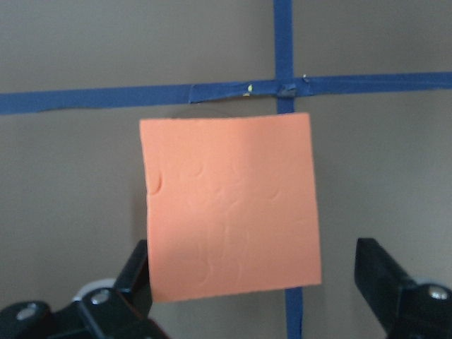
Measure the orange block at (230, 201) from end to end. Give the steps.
Physical span ≈ 6.3 cm
Opposite edges: (225, 118), (237, 293)
Span in the image = √((237 − 225)² + (293 − 118)²) = 175 px
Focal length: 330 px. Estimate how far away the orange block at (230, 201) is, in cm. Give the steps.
Distance from the camera = focal length × physical span ÷ span in the image = 330 × 6.3 ÷ 175 = 11.9 cm
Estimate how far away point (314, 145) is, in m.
0.178
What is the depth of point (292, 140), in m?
0.121
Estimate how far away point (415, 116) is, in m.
0.185
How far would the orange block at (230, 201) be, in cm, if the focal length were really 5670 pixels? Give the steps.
Distance from the camera = focal length × physical span ÷ span in the image = 5670 × 6.3 ÷ 175 = 204.1 cm
